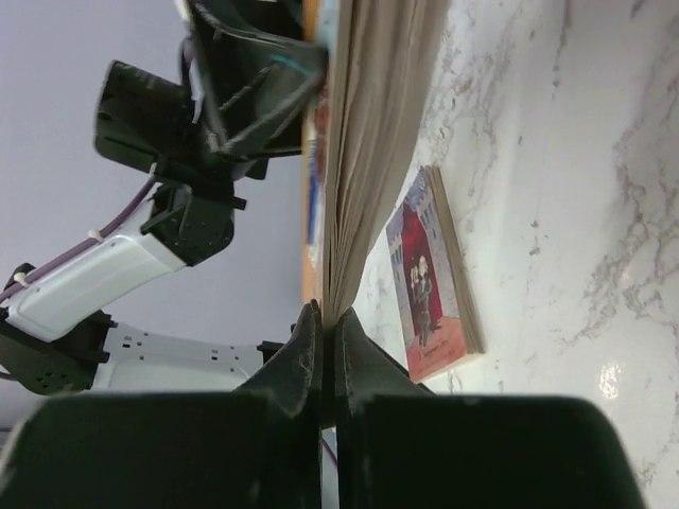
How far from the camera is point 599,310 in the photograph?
0.242 m

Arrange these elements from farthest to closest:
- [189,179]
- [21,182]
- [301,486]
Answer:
[21,182] > [189,179] > [301,486]

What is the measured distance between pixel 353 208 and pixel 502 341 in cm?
25.2

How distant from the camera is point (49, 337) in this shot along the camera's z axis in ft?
1.353

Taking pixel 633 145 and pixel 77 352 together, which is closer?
pixel 633 145

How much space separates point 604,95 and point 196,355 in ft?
1.590

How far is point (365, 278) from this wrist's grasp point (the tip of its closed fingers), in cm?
46.3

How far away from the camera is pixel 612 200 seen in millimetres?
239

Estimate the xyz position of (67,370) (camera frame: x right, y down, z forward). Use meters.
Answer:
(-0.280, 0.119, 0.425)

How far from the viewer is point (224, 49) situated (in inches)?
9.00

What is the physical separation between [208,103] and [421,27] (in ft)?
0.506

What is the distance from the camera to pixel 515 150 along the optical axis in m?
0.320

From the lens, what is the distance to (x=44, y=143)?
2.442 feet

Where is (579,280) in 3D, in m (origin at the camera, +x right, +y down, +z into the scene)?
(0.151, 0.016, 0.257)

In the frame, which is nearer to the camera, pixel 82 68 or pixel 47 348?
pixel 47 348

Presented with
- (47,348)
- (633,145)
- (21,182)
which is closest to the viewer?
(633,145)

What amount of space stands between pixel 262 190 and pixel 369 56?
0.784 metres

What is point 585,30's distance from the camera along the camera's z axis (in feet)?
0.866

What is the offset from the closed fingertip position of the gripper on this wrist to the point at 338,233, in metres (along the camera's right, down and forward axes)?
(0.002, -0.027, -0.032)

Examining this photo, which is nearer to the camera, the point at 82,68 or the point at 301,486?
the point at 301,486

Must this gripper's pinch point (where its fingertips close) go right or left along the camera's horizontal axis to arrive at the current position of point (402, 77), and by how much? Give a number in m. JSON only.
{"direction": "right", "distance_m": 0.020}

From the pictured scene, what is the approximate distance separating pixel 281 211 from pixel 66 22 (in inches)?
20.04

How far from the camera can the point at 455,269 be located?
37.4cm

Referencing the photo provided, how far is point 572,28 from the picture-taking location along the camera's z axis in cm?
27.4

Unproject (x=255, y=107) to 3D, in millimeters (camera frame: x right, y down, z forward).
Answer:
(-44, -78, 219)

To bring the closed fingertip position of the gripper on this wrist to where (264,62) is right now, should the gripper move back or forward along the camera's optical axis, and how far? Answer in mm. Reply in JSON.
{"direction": "forward", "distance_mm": 58}

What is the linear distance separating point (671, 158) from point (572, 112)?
0.251 feet
